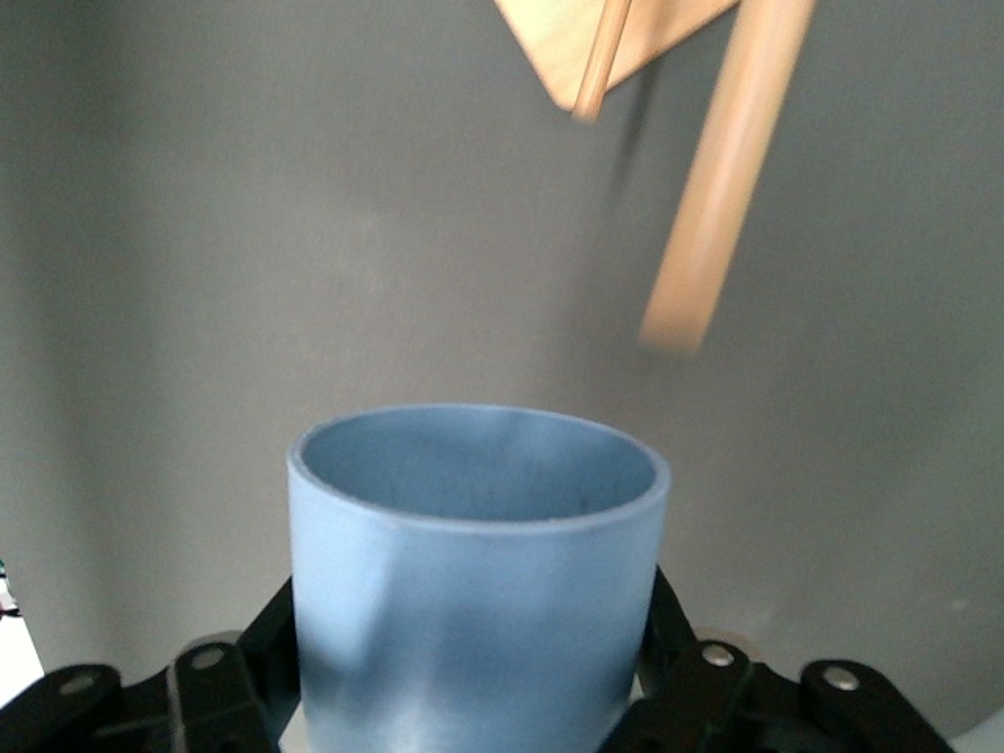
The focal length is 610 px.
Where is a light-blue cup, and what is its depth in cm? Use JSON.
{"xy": [476, 542], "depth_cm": 9.4}
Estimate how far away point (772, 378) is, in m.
0.494
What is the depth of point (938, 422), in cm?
51.1
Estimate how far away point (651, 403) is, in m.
0.513
